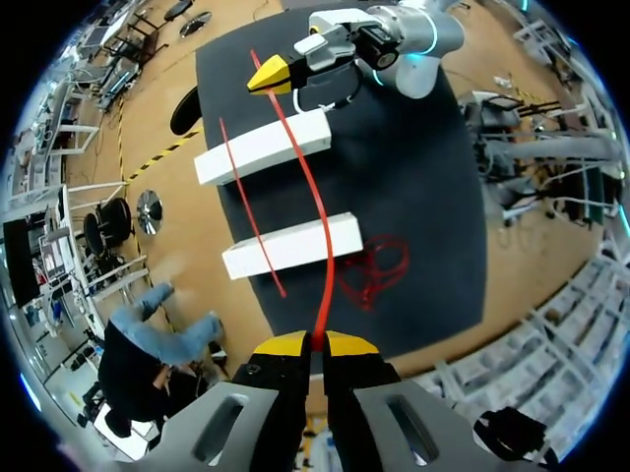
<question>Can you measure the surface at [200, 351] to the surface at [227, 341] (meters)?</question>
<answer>about 0.411 m</answer>
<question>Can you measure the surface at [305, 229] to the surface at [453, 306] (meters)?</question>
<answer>about 0.508 m</answer>
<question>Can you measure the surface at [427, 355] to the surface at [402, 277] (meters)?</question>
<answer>about 1.455 m</answer>
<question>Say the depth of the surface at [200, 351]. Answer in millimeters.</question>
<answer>about 1149 mm</answer>
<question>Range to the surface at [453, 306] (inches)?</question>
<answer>about 20.7 in</answer>
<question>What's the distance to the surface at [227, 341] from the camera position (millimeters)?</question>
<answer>about 1547 mm</answer>
